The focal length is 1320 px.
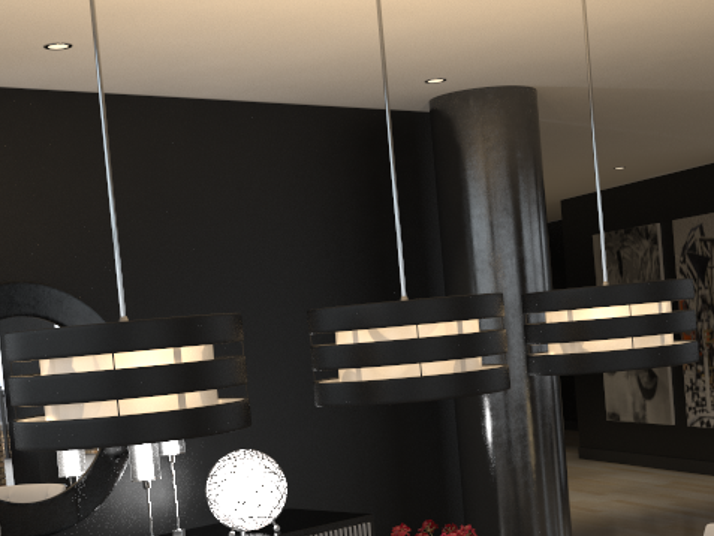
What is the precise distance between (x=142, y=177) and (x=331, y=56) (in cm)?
105

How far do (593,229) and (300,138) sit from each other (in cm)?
731

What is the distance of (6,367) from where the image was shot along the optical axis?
5401 mm

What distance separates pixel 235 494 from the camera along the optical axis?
5.52m

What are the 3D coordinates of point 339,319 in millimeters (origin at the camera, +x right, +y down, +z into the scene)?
(-46, 135, 3419)

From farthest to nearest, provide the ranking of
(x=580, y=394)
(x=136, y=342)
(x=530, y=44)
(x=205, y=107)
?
1. (x=580, y=394)
2. (x=205, y=107)
3. (x=530, y=44)
4. (x=136, y=342)

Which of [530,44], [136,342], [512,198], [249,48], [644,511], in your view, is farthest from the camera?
[644,511]

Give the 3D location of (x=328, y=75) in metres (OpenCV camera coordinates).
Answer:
(-0.13, -0.85, 5.98)

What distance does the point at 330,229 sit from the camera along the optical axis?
22.0 ft

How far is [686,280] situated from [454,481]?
330cm

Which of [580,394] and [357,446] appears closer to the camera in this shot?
[357,446]

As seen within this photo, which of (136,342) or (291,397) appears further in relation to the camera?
(291,397)

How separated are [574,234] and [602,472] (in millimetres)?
2589

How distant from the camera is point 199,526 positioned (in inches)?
236

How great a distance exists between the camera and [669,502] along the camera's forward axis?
10.4 m

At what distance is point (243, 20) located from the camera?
15.7 feet

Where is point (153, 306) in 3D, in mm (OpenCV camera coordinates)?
(-914, 173, 5936)

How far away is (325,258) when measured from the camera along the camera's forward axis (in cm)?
666

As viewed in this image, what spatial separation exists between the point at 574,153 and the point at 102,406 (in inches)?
295

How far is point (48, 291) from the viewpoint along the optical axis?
5.56m

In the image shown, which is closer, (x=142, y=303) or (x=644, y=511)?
(x=142, y=303)

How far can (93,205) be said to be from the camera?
5780 millimetres

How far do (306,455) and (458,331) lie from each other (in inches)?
123
